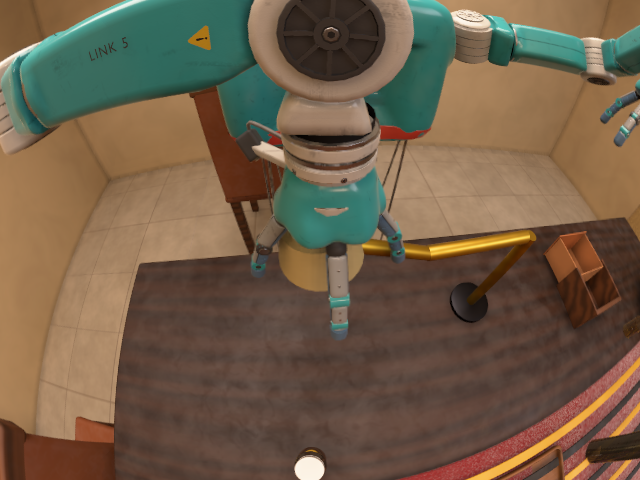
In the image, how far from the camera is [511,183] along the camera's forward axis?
1.94m

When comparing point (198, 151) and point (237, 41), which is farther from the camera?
point (198, 151)

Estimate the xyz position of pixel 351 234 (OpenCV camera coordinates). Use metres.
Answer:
(0.021, -0.004, 0.175)

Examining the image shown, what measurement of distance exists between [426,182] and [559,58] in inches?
65.27

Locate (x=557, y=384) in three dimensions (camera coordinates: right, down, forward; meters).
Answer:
(0.514, 0.313, 0.354)

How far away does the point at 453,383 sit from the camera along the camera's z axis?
39.7 cm

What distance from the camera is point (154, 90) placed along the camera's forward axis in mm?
99

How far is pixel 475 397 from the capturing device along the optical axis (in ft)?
1.23

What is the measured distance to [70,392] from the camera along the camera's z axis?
36.03 inches

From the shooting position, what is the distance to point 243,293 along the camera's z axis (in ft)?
1.70

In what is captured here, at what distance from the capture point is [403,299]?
1.656 feet

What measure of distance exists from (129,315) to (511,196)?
250.4 centimetres

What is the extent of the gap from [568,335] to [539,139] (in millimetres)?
2846

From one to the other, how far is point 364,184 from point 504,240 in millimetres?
258

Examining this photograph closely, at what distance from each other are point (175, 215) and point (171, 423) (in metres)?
1.66

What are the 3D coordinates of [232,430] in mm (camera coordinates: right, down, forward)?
(-148, 323, 356)

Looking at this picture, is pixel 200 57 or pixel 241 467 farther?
pixel 241 467

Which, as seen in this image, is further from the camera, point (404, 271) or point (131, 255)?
point (131, 255)

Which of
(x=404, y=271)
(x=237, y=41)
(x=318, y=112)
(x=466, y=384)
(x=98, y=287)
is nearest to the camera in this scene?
(x=237, y=41)

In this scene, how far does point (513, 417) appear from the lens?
33.6 centimetres

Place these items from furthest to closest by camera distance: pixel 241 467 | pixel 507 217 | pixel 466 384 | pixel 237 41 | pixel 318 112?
pixel 507 217
pixel 466 384
pixel 241 467
pixel 318 112
pixel 237 41

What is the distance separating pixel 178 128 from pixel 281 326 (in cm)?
200.6

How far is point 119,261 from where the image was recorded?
1.49 meters
